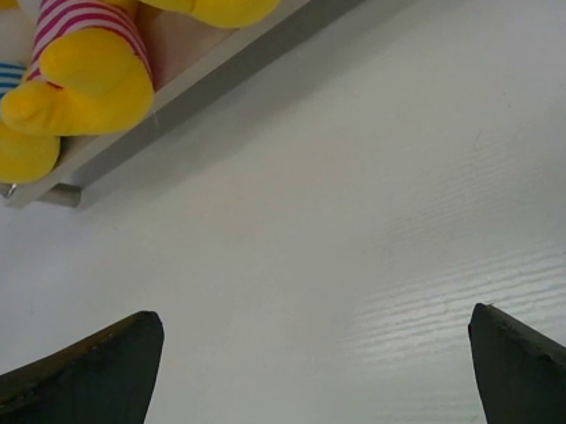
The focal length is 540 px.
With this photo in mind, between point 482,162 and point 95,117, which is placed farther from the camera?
point 95,117

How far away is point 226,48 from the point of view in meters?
0.358

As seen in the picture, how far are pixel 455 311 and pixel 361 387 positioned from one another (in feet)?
0.249

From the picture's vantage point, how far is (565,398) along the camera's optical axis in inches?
3.28

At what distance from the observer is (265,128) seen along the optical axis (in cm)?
40.8

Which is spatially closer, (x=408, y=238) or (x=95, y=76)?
(x=408, y=238)

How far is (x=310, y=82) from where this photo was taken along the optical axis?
0.384 meters

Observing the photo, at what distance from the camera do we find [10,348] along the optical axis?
0.639m

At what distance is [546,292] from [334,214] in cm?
14.3

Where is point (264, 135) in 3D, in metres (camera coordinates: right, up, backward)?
(-0.013, 0.057, -0.408)

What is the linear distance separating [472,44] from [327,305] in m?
0.177

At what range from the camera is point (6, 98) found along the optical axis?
35.8cm

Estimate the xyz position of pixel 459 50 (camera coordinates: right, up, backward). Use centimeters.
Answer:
(10.1, 9.3, -30.7)

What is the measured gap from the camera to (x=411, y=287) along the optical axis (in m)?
0.300

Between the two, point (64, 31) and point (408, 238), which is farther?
point (64, 31)

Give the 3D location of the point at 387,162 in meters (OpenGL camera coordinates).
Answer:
(0.064, 0.030, -0.327)

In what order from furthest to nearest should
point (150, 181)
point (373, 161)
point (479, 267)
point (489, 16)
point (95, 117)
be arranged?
point (150, 181)
point (95, 117)
point (373, 161)
point (489, 16)
point (479, 267)

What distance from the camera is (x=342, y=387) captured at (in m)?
0.320

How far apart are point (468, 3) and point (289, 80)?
139mm

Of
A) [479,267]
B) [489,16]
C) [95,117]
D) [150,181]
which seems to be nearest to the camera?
[479,267]

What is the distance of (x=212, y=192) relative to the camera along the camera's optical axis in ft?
1.433

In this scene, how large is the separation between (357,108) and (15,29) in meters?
0.292

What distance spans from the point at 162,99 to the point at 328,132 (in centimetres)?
12.6
